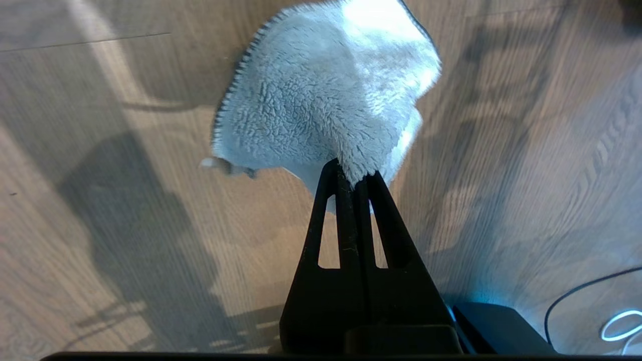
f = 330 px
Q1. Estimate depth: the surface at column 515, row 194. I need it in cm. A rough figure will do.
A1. 47 centimeters or so.

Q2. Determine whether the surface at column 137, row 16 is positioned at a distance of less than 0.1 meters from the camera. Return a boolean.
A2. false

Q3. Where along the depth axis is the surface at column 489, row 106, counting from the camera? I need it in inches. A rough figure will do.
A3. Approximately 15 inches.

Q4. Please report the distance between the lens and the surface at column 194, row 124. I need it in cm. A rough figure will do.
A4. Approximately 30 centimeters.

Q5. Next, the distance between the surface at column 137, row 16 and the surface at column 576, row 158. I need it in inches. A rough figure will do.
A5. Roughly 21 inches in a straight line.

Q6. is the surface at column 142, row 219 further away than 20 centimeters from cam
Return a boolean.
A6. true

